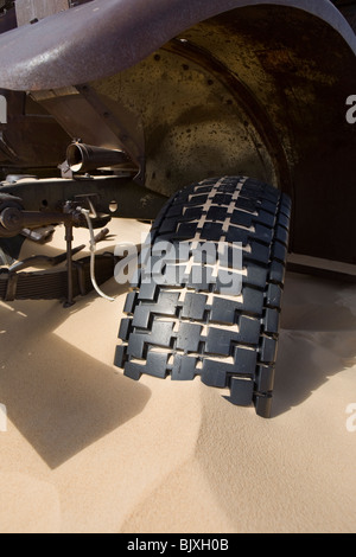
which is deeper the wheel or the white hose
the white hose
The exhaust pipe is less than 9 ft from camera, true? (Y/N)
Y
At what distance from the camera does the spot at column 77, row 282 appear (feet)?
5.5 ft
